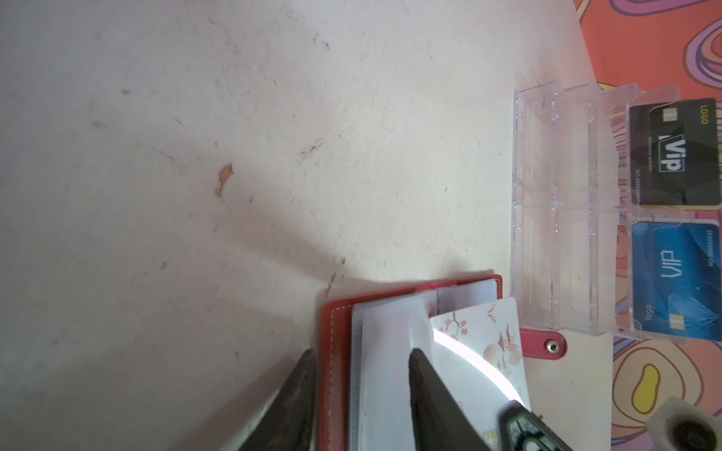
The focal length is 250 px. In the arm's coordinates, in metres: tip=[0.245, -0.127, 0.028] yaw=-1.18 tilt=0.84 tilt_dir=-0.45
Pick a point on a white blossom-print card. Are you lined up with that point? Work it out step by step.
White blossom-print card: at (478, 335)
Spot straight below the gripper: (339, 354)
Gap right in the picture ≈ 0.083 m
Gap up in the picture ≈ -0.007 m, after correcting for the viewing angle (in raw pixels, the point is above the landing spot)
Picture right, in the arm's axes = (cos(yaw), sin(yaw)) = (cos(-1.18), sin(-1.18)) = (0.381, -0.925)
Picture up, in the arm's axes = (-sin(yaw), cos(yaw)) = (0.925, 0.381)
Move = gap right × picture right + gap up × picture up = 0.083 × (0.381, -0.925) + (-0.007) × (0.925, 0.381) = (0.025, -0.079) m
Goal = tip + move = (0.245, -0.127) + (0.025, -0.079) = (0.270, -0.206) m
Length of the move = √(0.025² + (-0.079)²) = 0.083 m
Lined up (within 0.02 m)? 0.083 ≥ 0.02, so no
